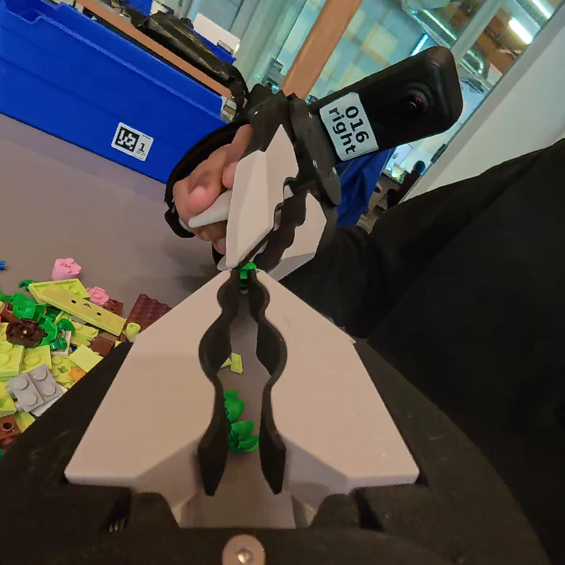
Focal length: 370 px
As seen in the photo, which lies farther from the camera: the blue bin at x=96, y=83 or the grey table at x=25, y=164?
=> The blue bin.
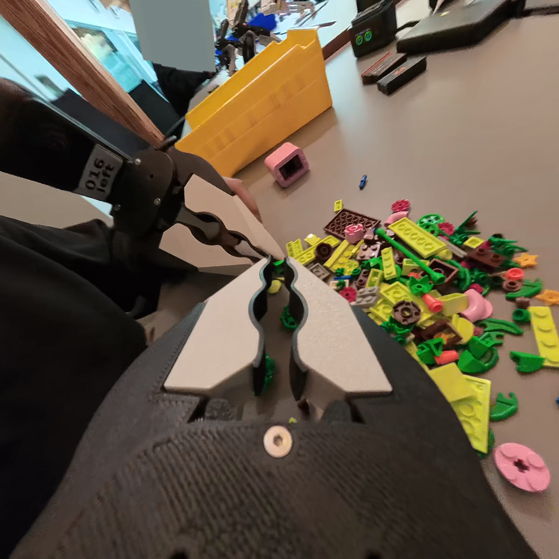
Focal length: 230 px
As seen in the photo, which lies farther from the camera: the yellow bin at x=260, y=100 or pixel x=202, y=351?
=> The yellow bin at x=260, y=100.
